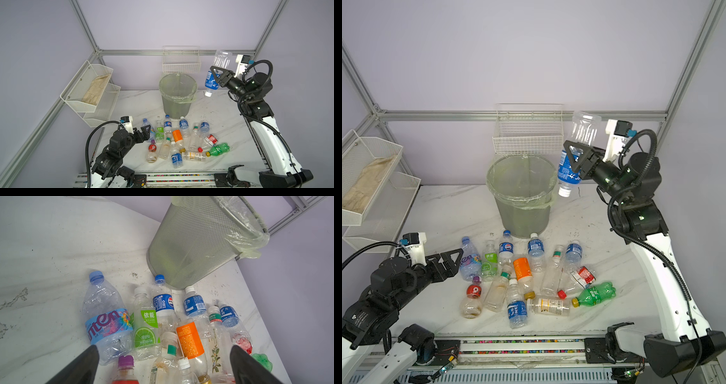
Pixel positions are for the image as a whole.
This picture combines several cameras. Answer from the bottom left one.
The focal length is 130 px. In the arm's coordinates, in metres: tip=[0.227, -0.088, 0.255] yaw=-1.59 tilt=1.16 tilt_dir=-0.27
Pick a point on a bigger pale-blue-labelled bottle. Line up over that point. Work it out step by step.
Bigger pale-blue-labelled bottle: at (107, 325)
Spot straight below the gripper: (104, 372)
Gap right in the image ≈ -0.021 m, ignoring height (the point only appears right of the landing spot because of the viewpoint)
Gap up in the image ≈ 0.071 m
Image right, in the arm's axes = (cos(yaw), sin(yaw)) = (cos(-1.59), sin(-1.59)) = (-0.019, -1.000)
Image up, in the arm's axes = (-sin(yaw), cos(yaw)) = (1.000, -0.019)
Move = gap right × image right + gap up × image up = -0.021 × (-0.019, -1.000) + 0.071 × (1.000, -0.019) = (0.071, 0.020) m
New position = tip + move = (0.227, -0.088) + (0.071, 0.020) = (0.298, -0.068) m
Length of the move = √(0.071² + 0.020²) = 0.074 m
Lined up before moving (within 0.02 m)? 0.074 ≥ 0.02, so no
